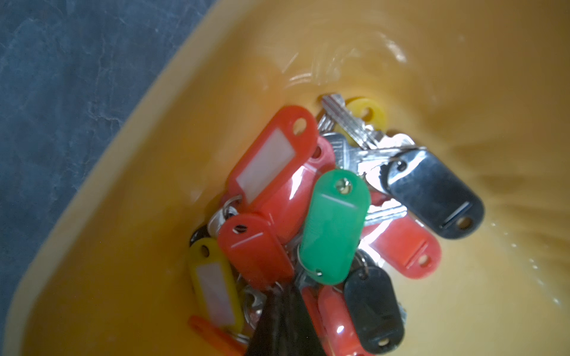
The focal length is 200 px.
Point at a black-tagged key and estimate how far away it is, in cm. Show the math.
Position in the image: (369, 291)
Endpoints: (351, 317), (397, 303)
Size in the image = √((397 − 351)² + (317 − 303)²) = 48 px
Real size ≈ 2.2 cm
Depth = focal length × real size / size in the image = 200 × 2.2 / 48 = 9.2 cm
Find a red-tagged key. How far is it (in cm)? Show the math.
Position in the image: (283, 146)
Endpoints: (241, 195), (311, 114)
Size in the image = √((311 − 241)² + (195 − 114)²) = 107 px
Real size ≈ 4.2 cm
Depth = focal length × real size / size in the image = 200 × 4.2 / 107 = 7.9 cm
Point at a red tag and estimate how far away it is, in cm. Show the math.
Position in the image: (404, 244)
Endpoints: (374, 225), (438, 265)
Size in the image = √((438 − 374)² + (265 − 225)²) = 75 px
Real size ≈ 3.3 cm
Depth = focal length × real size / size in the image = 200 × 3.3 / 75 = 8.8 cm
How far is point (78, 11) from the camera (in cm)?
10.7
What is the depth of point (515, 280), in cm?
9.4
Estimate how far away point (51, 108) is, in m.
0.12
